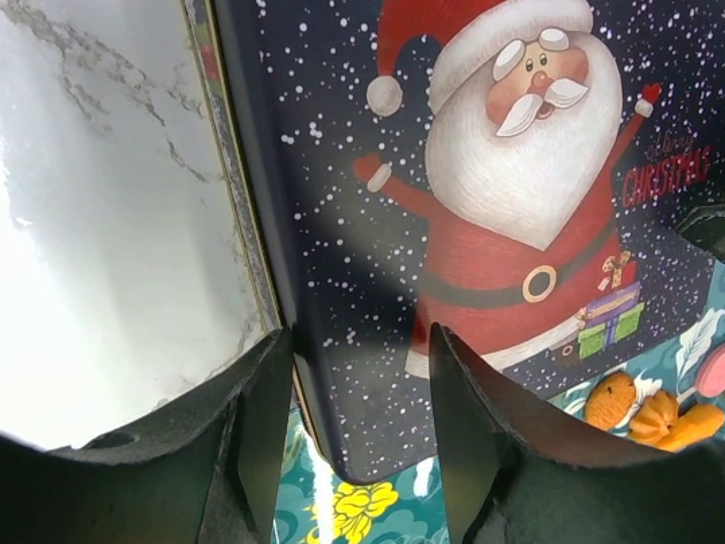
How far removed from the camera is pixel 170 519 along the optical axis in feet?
0.187

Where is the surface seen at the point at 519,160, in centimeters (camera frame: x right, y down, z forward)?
(4.3, -3.0, 14.4)

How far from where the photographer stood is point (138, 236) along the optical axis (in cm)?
17.5

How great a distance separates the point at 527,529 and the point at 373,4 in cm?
10.3

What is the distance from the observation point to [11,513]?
37 mm

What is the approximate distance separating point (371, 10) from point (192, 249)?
106mm

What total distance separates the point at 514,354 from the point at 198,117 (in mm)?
127

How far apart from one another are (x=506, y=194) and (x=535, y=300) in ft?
0.129

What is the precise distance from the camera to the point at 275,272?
13.7 centimetres

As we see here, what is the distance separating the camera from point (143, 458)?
0.060 metres

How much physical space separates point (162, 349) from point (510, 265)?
128 mm

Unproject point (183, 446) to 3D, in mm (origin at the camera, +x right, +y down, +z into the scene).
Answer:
(-24, 23, 69)

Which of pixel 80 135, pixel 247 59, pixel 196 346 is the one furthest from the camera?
pixel 196 346

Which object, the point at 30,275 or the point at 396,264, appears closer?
the point at 396,264

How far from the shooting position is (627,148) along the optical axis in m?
0.159

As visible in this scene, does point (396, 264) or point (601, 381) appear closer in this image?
point (396, 264)

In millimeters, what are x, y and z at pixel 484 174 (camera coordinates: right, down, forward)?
(32, -26, 141)

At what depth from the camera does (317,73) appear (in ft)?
0.374

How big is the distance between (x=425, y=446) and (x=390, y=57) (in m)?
0.117

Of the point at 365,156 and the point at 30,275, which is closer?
the point at 365,156

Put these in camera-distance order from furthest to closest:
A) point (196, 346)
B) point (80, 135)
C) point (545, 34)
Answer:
point (196, 346), point (80, 135), point (545, 34)

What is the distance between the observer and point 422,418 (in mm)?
165

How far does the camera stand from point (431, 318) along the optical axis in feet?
0.495
